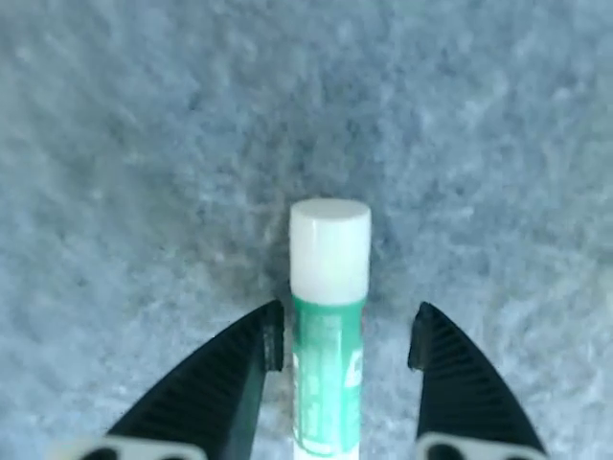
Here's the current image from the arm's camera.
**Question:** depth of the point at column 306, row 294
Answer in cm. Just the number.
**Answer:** 10.6

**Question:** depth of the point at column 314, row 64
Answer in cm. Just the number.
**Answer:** 10.3

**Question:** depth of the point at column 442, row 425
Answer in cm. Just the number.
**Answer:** 8.2

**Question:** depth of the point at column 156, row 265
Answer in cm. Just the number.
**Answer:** 11.3

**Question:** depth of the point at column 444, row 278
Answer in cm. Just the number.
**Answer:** 12.8

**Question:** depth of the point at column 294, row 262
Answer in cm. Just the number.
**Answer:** 10.7

